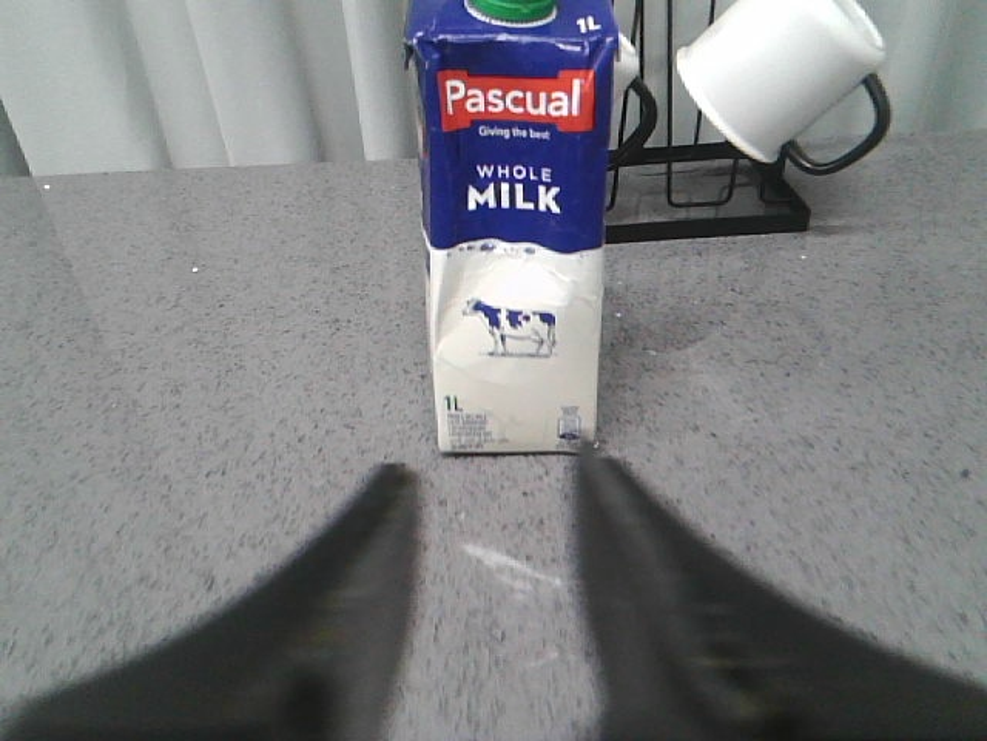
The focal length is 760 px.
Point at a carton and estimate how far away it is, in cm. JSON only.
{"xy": [512, 93], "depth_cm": 26.3}
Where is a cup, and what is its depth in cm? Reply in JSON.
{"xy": [776, 62], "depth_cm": 43.7}
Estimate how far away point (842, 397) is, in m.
0.388
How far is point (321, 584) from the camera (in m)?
0.077
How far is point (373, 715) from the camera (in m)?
0.076
